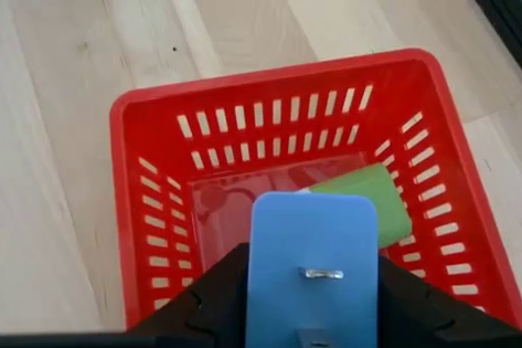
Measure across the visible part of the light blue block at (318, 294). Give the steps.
Real size ≈ 2.9 cm
Opposite edges: (247, 294), (377, 294)
Size in pixels = 377 - 247 = 130 px
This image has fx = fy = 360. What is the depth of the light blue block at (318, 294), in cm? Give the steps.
Distance from the camera = focal length × real size / size in pixels = 360 × 2.9 / 130 = 8.0 cm
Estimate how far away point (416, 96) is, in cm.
13.0
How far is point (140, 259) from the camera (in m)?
0.110
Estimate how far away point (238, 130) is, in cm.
14.2
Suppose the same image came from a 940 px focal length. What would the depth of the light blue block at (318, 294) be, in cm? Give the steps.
Distance from the camera = focal length × real size / size in pixels = 940 × 2.9 / 130 = 21.0 cm
